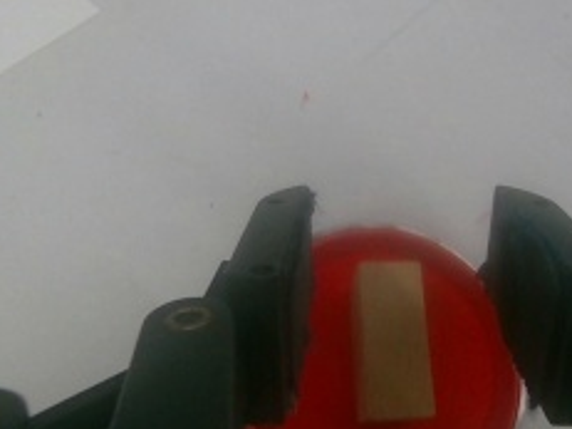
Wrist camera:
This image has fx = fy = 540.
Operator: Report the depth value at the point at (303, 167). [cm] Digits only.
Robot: 17.9
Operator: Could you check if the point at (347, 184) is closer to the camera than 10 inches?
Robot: Yes
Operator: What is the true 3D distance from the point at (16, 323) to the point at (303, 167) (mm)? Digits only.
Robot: 94
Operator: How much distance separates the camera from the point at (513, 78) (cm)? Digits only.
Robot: 19.5
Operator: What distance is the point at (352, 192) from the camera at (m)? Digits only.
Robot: 0.175
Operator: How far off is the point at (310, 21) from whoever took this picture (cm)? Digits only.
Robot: 20.3
